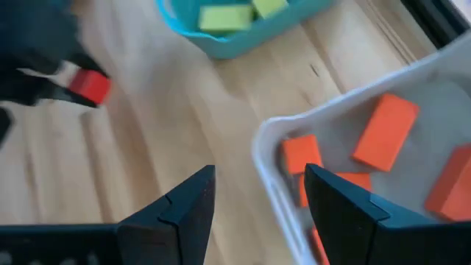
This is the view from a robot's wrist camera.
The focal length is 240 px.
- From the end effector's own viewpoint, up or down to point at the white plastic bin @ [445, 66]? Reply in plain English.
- Up in the wrist-cam view.
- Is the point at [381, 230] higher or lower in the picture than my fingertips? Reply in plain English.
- In the picture, the point at [381, 230] appears lower than the fingertips.
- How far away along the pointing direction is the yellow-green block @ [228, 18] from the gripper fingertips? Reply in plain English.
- 0.20 meters ahead.
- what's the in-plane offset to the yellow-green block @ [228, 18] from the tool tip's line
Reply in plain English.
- Translate 0.02 meters left and 0.08 meters up.
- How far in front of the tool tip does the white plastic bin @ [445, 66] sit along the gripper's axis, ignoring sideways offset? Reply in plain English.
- The white plastic bin @ [445, 66] is 0.11 meters ahead.
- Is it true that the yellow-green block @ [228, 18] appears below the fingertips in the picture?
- No.
